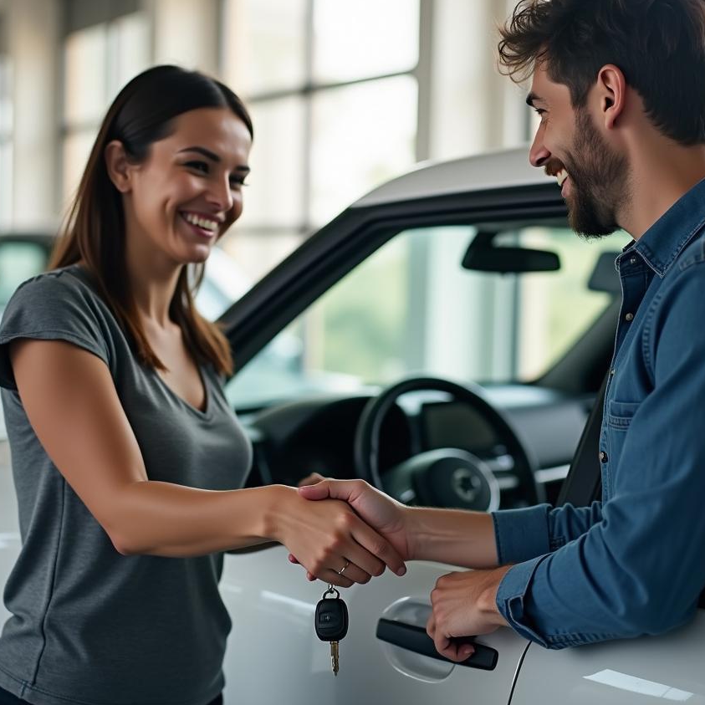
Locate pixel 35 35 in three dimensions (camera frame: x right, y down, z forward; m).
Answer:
(-3.75, -3.75, 11.77)

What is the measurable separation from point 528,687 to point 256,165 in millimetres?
8457

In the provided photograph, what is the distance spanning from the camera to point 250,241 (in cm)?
932

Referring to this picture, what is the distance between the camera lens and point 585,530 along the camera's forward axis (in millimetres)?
1190

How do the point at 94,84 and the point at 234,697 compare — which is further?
the point at 94,84

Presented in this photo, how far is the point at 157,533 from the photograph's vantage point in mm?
1199

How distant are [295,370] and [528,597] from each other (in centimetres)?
434

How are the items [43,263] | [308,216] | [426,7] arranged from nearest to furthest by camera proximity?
[43,263]
[426,7]
[308,216]

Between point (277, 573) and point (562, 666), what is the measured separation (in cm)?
52

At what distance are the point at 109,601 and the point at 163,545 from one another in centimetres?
17

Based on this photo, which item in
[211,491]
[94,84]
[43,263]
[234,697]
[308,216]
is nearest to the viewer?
[211,491]

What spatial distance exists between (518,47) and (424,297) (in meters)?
6.09

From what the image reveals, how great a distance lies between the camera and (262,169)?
9098mm

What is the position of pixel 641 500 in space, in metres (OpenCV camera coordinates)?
(0.27, 0.14, 0.90)

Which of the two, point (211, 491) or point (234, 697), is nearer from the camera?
point (211, 491)

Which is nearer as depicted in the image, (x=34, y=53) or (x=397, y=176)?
(x=397, y=176)

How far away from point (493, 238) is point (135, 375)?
1014 mm

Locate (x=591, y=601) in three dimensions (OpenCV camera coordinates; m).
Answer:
(0.23, 0.24, 0.96)

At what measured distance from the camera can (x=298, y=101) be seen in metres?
8.59

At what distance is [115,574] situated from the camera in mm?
1321

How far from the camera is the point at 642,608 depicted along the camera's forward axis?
931 mm

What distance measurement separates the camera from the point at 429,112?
6560 mm

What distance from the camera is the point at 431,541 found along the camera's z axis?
1.24m
